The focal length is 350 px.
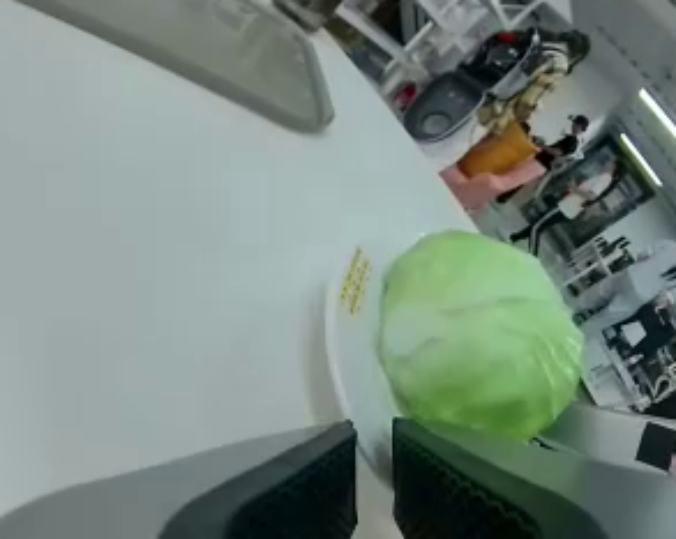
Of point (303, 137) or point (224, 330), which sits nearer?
point (224, 330)

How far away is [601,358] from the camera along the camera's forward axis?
2.570 meters

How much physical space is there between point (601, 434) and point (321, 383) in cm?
13.3

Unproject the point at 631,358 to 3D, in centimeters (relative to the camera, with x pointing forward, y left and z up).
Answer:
(255.0, -266.3, -87.2)

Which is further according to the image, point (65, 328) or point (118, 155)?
point (118, 155)

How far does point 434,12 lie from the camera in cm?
190.0

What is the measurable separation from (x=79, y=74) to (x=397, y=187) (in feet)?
0.857

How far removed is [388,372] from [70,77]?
202mm

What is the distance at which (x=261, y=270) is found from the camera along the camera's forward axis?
0.518 ft

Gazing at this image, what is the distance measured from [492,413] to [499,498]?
2.48 inches

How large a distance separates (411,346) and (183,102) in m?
0.179

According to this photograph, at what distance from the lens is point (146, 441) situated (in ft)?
0.303

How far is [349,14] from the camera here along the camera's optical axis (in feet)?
5.653

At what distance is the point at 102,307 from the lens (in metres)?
0.104

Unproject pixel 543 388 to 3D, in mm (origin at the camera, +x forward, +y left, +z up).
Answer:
(122, -80, -48)

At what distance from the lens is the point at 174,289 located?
125 millimetres

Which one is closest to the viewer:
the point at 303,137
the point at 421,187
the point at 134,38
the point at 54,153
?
the point at 54,153

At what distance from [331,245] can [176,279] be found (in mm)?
95

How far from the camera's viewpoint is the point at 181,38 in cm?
20.8

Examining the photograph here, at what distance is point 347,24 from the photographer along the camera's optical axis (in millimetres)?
1874

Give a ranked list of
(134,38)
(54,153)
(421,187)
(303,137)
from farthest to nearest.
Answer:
(421,187), (303,137), (134,38), (54,153)

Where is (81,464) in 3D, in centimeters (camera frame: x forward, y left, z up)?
(7.8, 6.9, -5.2)

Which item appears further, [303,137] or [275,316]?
[303,137]
